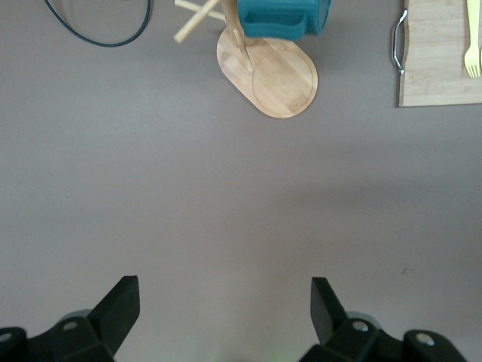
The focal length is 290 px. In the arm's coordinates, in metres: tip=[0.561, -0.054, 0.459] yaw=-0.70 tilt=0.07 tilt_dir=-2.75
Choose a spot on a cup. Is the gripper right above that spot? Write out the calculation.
Cup: at (282, 16)
Going straight down, the gripper lands at: (246, 180)
Error right in the image ≈ 0.052 m
Error up in the image ≈ 0.228 m
Image right, in the arm's axes = (cos(yaw), sin(yaw)) = (cos(-0.70), sin(-0.70)) = (0.765, -0.644)
Image up, in the arm's axes = (-sin(yaw), cos(yaw)) = (0.644, 0.765)
Move = error right · image right + error up · image up = 0.052 · (0.765, -0.644) + 0.228 · (0.644, 0.765) = (0.187, 0.141) m
Goal = tip + move = (0.561, -0.054) + (0.187, 0.141) = (0.748, 0.087) m
Length of the move = √(0.187² + 0.141²) = 0.234 m
Lined up (within 0.02 m)? 0.234 ≥ 0.02, so no
